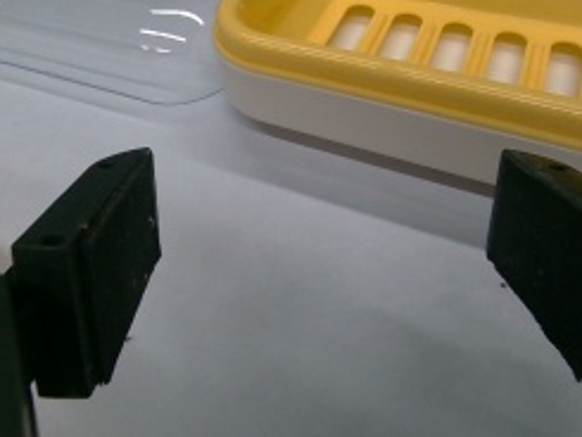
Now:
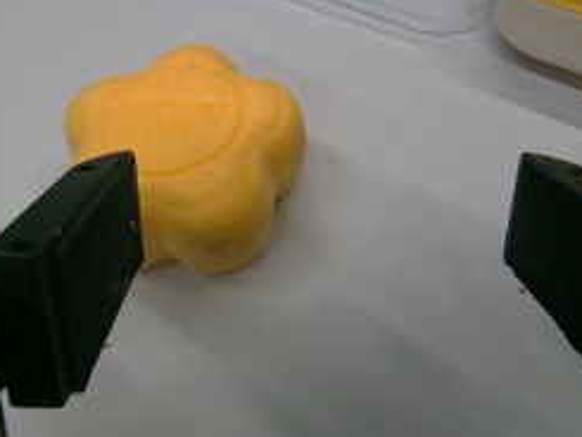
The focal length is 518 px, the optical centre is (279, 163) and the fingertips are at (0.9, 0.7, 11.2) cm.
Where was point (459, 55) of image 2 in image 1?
[196, 127]
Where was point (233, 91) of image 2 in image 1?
out of view
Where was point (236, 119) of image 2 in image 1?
out of view
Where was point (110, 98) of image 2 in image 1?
out of view
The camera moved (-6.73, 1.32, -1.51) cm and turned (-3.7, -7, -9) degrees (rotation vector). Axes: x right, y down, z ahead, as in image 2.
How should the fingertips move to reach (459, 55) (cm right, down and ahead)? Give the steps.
Same point in image 1: (196, 127)
Lens distortion: small
Corrected for the turn = (196, 127) rotated by (3.7, 7, 9) degrees = (269, 86)
Shift in x = 269 - 459 = -190 px
Pixels from centre = 269 - 279 = -10 px
Depth = (focal length * move right - pixels from centre * move ahead) / shift = (518 * (-6.73) - (-10) * (-1.51)) / (-190) = (-3486.14 - 15.1) / (-190) = -3501.24 / (-190) = 18.4 cm
Right of the camera = (x - centre x) * depth / focal length = (459 - 279) * 18.4 / 518 = 6.4 cm
Down from the camera = (y - centre y) * depth / focal length = (55 - 163) * 18.4 / 518 = -3.8 cm
From the fingertips = (right, down, depth) - fingertips = (6.4, -3.8, 18.4) - (0.9, 0.7, 11.2) = (5.5, -4.5, 7.2) cm
Would closing now pinch that exact spot? no
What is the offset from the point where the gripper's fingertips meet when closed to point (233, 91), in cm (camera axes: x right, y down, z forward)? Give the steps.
Same point in image 1: out of view, so can't triangulate
Estimated depth: about 13.1 cm
Right of the camera = (x - centre x) * depth / focal length = (233 - 279) * 13.1 / 518 = -1.2 cm
Down from the camera = (y - centre y) * depth / focal length = (91 - 163) * 13.1 / 518 = -1.8 cm
From the fingertips = (right, down, depth) - fingertips = (-1.2, -1.8, 13.1) - (0.9, 0.7, 11.2) = (-2.1, -2.5, 1.9) cm
Would closing now pinch that exact spot? no
